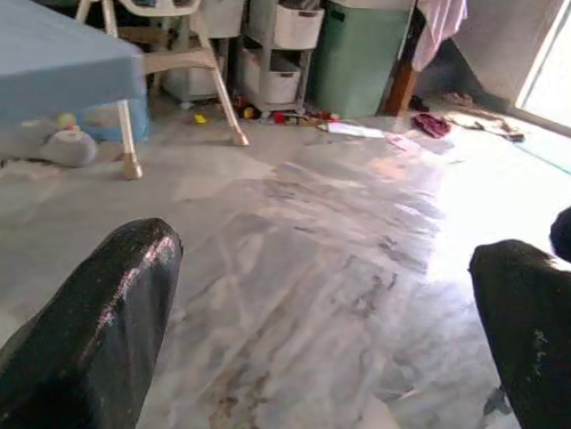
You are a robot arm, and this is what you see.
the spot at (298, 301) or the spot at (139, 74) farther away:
The spot at (298, 301).
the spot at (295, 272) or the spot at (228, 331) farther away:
The spot at (295, 272).
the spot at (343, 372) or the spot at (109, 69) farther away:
The spot at (343, 372).
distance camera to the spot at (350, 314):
1.22 meters.
